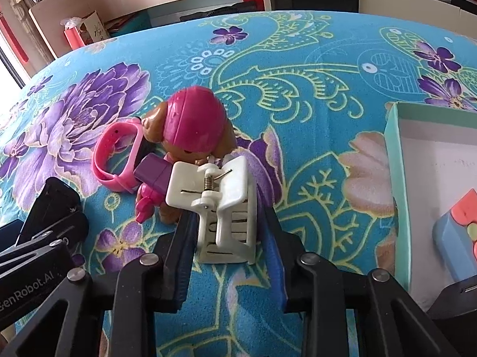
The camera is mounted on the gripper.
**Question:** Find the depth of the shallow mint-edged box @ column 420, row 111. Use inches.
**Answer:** 4.5 inches

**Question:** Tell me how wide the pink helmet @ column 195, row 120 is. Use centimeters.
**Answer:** 2.7 centimeters

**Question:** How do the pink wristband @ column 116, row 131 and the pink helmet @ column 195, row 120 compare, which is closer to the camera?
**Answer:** the pink helmet

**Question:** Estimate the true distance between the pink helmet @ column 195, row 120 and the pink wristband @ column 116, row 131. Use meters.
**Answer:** 0.109 meters

